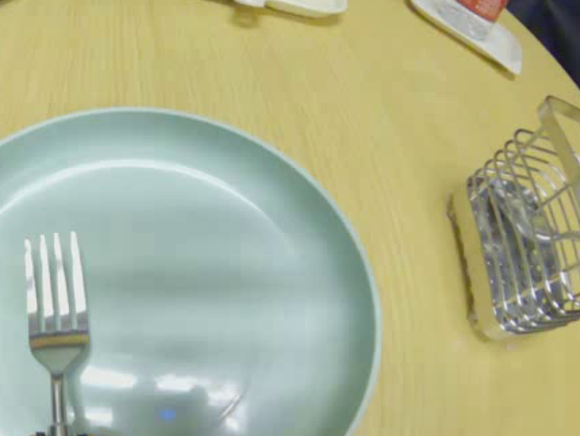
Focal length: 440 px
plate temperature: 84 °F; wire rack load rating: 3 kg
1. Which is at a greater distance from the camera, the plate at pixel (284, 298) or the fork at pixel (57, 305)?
the plate
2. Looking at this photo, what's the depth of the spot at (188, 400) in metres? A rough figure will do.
0.16 metres
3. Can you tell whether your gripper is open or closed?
No, not enough of my gripper is visible to tell whether it is open or closed.
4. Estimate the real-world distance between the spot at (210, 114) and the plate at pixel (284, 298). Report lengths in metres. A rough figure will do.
0.13 metres
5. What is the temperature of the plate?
84 °F
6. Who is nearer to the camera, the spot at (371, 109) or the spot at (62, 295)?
the spot at (62, 295)
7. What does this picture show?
A pale green plate with a metal fork over it sits on a light wooden table, with a wire metal rack to the right and white dishes partly visible at the top.
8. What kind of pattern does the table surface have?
It has a light wood-grain pattern.
